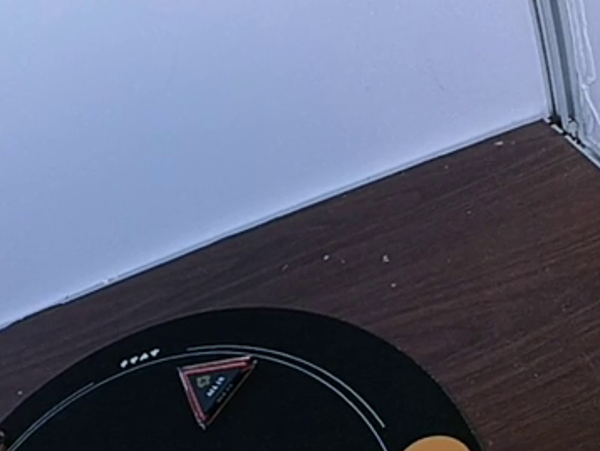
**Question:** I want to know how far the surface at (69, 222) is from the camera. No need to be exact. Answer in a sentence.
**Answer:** The camera's distance to the surface at (69, 222) comes out to 61 cm.

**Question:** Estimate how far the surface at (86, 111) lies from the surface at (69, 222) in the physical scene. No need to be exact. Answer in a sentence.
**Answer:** The straight-line distance between the surface at (69, 222) and the surface at (86, 111) is 14 cm.

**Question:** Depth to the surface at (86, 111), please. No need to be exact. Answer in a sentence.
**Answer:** The z-distance from the camera to the surface at (86, 111) is 55 cm.

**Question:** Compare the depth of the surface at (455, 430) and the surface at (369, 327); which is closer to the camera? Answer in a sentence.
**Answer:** Between the surface at (455, 430) and the surface at (369, 327), the lens is nearest to the surface at (455, 430).

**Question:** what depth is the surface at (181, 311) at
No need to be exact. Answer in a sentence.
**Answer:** The distance from the camera to the surface at (181, 311) is 53 cm.

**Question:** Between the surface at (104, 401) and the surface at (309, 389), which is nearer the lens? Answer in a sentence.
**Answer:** Comparing the surface at (309, 389) and the surface at (104, 401), the smaller distance from the camera belongs to the surface at (309, 389).

